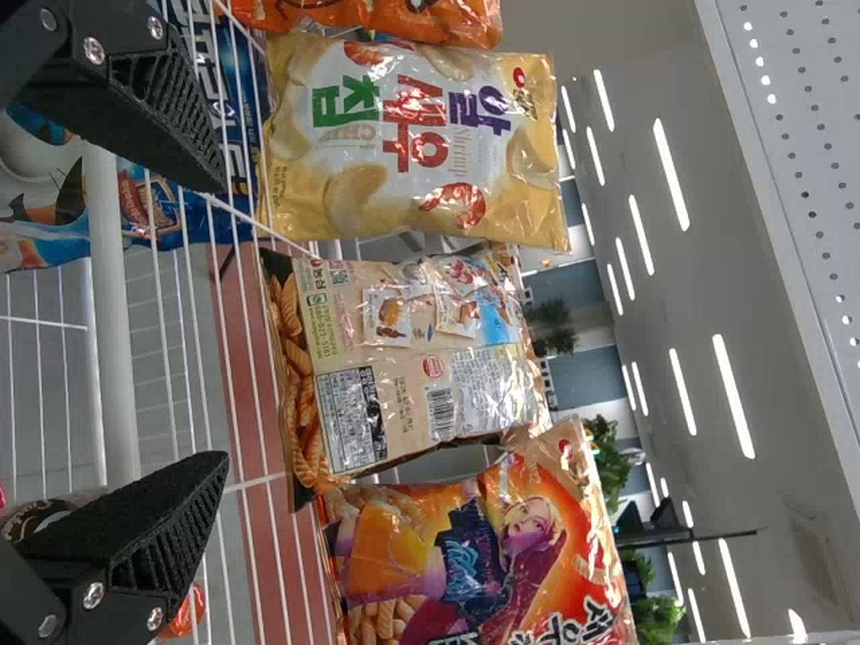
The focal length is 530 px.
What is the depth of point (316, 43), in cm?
38.7
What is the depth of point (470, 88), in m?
0.41
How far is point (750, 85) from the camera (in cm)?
36.4
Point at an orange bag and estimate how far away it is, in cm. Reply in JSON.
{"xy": [466, 23], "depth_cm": 40.2}
